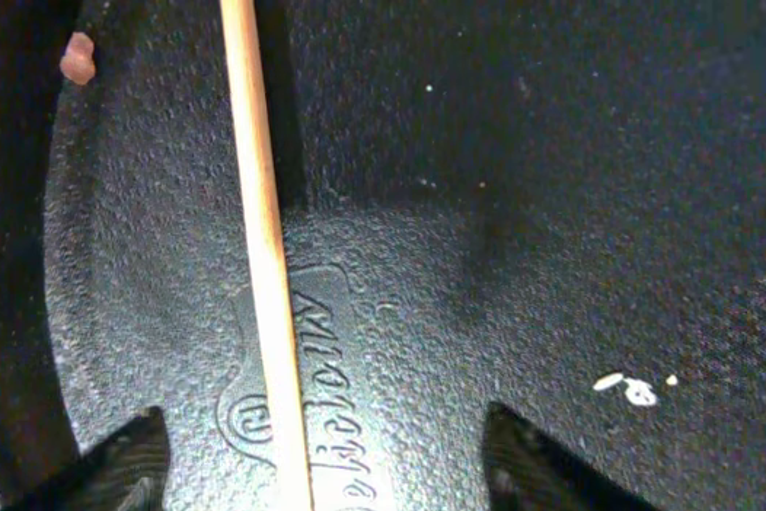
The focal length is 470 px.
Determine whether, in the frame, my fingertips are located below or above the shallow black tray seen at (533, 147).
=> Below.
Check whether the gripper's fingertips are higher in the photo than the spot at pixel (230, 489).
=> Yep.
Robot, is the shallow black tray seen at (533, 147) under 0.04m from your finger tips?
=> Nope.
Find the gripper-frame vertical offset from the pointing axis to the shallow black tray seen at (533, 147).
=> Up 0.050m.
